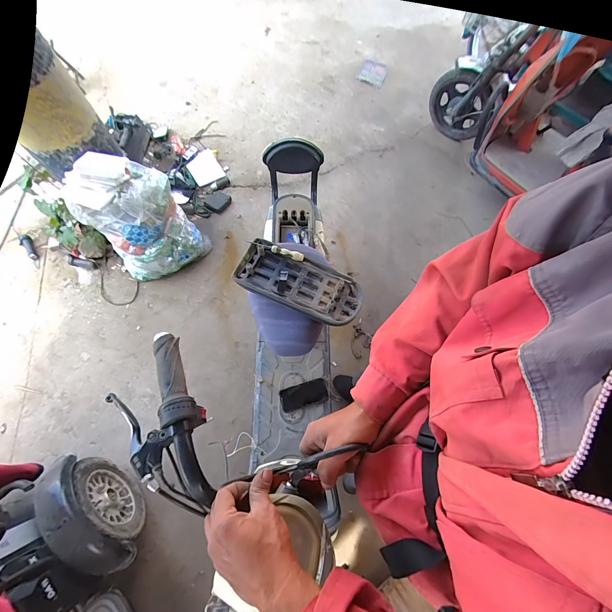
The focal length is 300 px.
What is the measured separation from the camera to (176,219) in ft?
4.003

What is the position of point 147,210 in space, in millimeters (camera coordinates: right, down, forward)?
(-575, -345, 1070)

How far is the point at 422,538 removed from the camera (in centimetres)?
33.1

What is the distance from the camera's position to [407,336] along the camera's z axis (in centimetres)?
40.2

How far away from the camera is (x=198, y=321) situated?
133.7 cm

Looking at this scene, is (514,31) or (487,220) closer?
(514,31)

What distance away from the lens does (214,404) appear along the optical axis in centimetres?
124.0

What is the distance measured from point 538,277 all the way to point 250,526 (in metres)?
0.371

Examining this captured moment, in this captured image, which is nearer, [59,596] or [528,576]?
[528,576]

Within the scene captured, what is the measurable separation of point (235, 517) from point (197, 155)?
152.3 centimetres

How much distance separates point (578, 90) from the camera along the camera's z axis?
1.177 meters

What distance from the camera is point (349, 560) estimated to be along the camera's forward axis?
104.4 cm

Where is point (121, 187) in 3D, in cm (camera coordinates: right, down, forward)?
(-64.9, -41.5, 103.5)

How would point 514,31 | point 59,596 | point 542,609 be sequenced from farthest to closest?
1. point 514,31
2. point 59,596
3. point 542,609

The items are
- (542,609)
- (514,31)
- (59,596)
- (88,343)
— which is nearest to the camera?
(542,609)

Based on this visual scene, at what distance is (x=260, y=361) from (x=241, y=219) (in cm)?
75.6

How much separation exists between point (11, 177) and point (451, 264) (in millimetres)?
1777

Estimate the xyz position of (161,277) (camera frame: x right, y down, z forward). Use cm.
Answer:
(-65.9, -13.0, 134.5)

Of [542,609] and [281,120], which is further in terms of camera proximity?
[281,120]

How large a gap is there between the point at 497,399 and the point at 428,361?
0.159 meters

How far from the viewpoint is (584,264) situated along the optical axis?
216mm

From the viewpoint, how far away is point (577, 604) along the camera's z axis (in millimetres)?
157

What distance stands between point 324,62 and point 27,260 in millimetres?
1485
